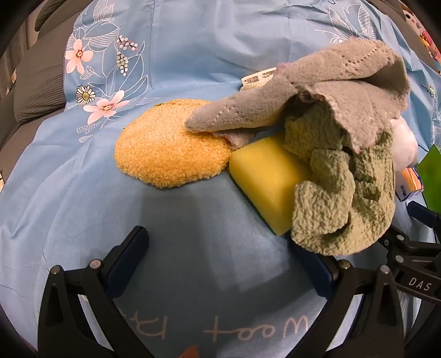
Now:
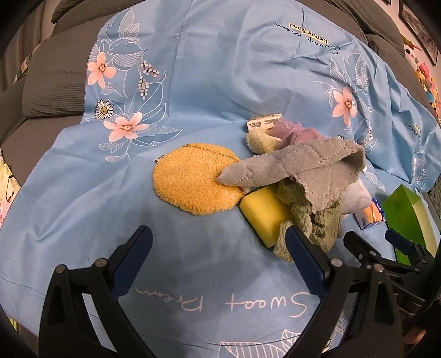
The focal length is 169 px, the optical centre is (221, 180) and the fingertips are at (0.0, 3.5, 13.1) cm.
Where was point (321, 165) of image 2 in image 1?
[349, 72]
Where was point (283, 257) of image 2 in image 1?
[309, 247]
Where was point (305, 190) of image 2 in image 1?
[333, 108]
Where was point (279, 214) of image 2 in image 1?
[290, 174]
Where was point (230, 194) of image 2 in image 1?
[212, 152]
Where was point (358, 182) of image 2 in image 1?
[402, 121]
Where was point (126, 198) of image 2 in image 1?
[88, 176]
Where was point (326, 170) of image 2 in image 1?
[358, 86]
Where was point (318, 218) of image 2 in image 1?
[362, 167]
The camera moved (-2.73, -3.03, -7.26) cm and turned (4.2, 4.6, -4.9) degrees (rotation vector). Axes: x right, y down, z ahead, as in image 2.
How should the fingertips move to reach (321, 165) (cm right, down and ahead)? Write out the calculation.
Same point in image 1: (349, 72)
Lens distortion: too large to triangulate
Estimated depth ≈ 13.5 cm
Right of the camera ≈ 9.2 cm
Down from the camera ≈ -1.4 cm
From the fingertips = (right, down, depth) - fingertips = (9.2, -1.4, 13.5) - (0.0, 3.5, 13.1) = (9.2, -4.9, 0.4) cm
Between the fingers? no
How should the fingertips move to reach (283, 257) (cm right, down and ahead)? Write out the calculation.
Same point in image 1: (309, 247)
Lens distortion: too large to triangulate
Estimated depth ≈ 15.1 cm
Right of the camera ≈ 6.3 cm
Down from the camera ≈ 7.9 cm
From the fingertips = (right, down, depth) - fingertips = (6.3, 7.9, 15.1) - (0.0, 3.5, 13.1) = (6.3, 4.4, 2.0) cm
Between the fingers? no
